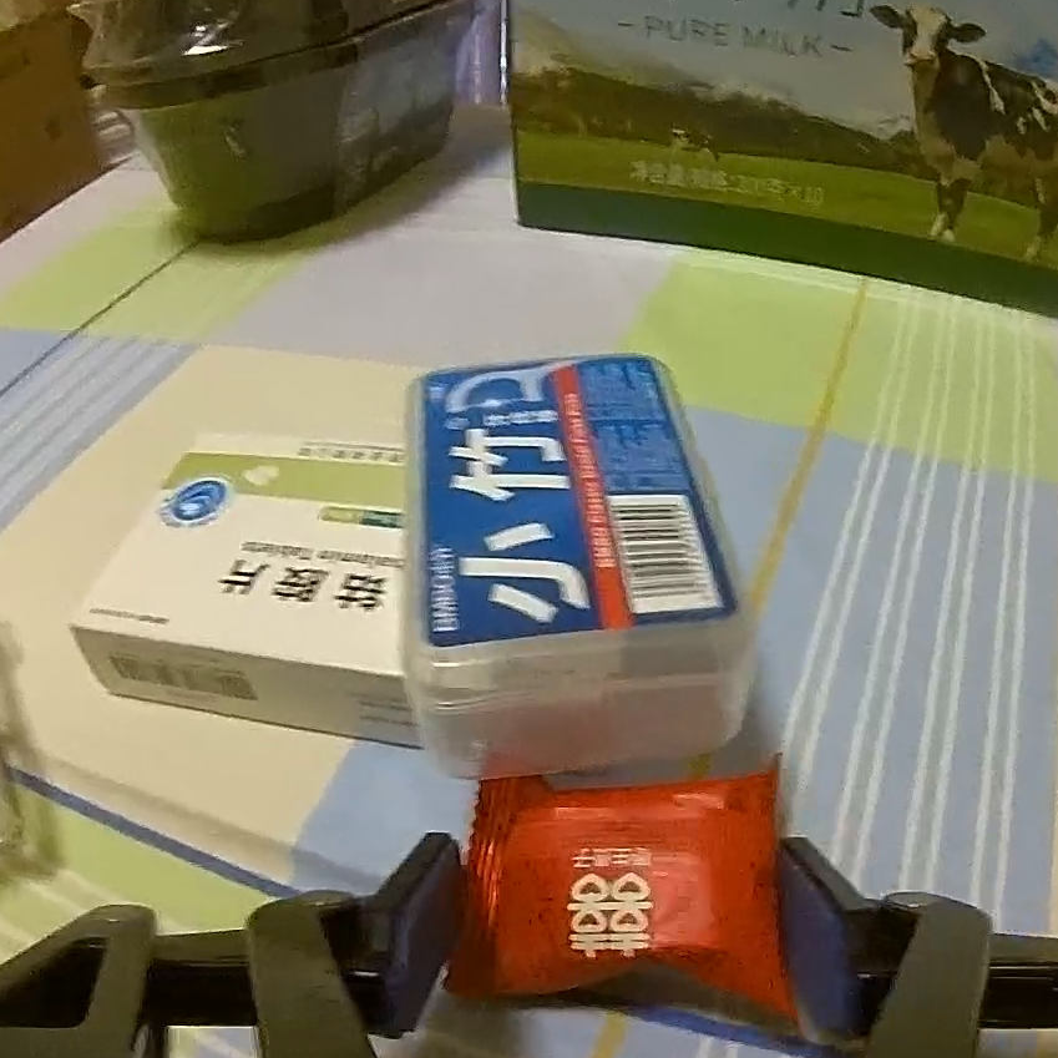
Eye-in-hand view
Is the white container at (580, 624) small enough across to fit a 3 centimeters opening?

No

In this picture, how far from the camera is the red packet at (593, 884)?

13.3 centimeters

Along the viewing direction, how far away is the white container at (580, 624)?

13.9 centimeters

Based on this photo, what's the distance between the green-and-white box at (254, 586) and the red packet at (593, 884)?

10.2 centimeters

